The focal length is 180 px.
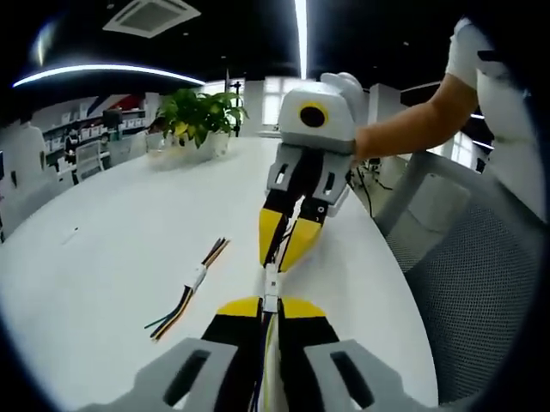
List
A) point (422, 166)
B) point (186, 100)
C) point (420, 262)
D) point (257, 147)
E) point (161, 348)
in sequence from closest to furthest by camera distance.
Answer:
point (161, 348)
point (420, 262)
point (422, 166)
point (186, 100)
point (257, 147)

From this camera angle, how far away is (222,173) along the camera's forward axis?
530mm

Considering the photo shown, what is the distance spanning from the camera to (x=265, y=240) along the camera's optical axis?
154 millimetres

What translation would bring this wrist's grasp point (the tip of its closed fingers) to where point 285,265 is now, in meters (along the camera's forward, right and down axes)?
(0.020, 0.013, -0.007)

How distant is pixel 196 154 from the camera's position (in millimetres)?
646

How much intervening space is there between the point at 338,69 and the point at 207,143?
4.92 m

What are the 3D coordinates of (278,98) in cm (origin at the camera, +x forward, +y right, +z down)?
(462.3, 16.8, -343.0)

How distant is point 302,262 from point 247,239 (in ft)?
0.27

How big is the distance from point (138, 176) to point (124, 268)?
50.7 cm

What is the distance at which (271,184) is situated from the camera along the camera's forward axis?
17.3cm

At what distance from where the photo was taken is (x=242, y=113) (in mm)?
715

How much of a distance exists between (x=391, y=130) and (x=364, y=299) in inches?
10.06

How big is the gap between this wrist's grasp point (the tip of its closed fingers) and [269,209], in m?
0.07

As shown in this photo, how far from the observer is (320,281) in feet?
0.61

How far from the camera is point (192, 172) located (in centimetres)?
54.1

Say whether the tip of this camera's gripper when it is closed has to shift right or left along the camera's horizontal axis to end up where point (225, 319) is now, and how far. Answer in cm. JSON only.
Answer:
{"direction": "left", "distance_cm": 2.0}

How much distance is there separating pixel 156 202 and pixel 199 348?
374mm

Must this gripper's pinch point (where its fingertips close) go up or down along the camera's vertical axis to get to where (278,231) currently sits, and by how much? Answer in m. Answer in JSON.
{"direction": "up", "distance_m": 0.035}

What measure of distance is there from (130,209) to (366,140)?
0.47 meters

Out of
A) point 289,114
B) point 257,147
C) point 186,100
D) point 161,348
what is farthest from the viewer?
point 257,147

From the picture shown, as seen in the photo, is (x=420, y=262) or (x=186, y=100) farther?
(x=186, y=100)

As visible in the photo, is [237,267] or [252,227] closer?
[237,267]

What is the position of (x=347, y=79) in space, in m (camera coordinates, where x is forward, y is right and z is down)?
(0.134, 0.076, -0.136)

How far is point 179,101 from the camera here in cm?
51.9

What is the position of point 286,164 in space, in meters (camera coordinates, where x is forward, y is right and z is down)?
(0.182, 0.015, -0.050)

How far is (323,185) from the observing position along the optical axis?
0.16 meters
